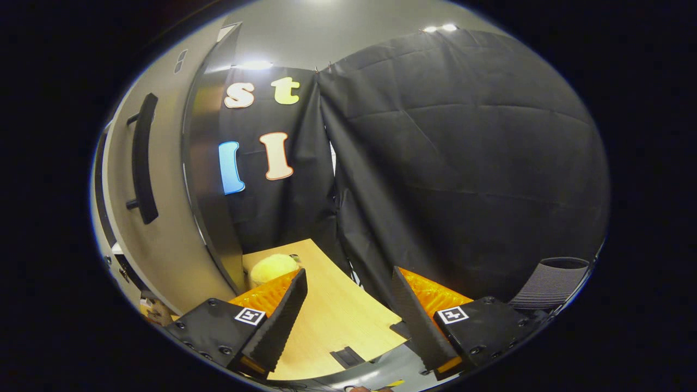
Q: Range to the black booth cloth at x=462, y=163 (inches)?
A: around 18.1 in
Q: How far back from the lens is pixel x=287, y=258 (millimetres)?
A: around 570 mm
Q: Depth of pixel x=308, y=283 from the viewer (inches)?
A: around 21.2 in
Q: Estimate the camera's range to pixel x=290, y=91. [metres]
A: around 0.889 m
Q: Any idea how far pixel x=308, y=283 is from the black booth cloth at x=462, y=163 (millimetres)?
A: around 702 mm
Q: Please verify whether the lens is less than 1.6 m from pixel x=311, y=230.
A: yes
